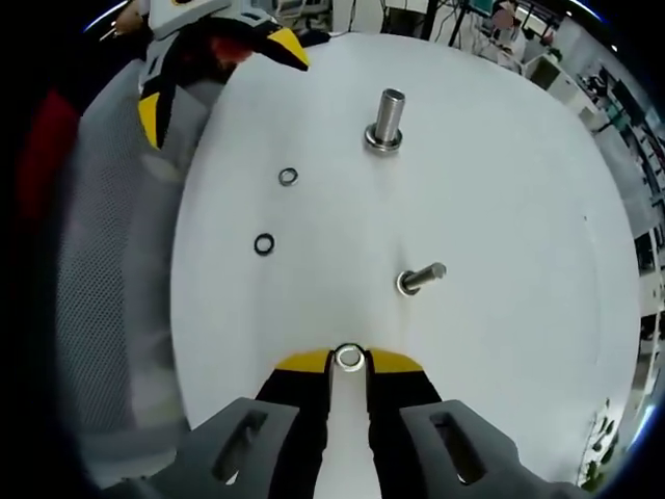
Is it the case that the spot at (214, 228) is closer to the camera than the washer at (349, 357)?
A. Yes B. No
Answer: B. No
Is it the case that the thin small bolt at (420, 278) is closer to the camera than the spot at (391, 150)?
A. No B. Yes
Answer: B. Yes
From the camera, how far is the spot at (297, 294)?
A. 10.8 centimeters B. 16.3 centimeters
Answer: B. 16.3 centimeters
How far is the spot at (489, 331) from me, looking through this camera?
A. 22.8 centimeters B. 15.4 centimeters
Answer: B. 15.4 centimeters
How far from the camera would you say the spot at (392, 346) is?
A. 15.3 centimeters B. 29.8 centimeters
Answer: A. 15.3 centimeters
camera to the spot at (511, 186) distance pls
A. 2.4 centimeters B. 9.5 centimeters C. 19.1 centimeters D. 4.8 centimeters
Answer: C. 19.1 centimeters
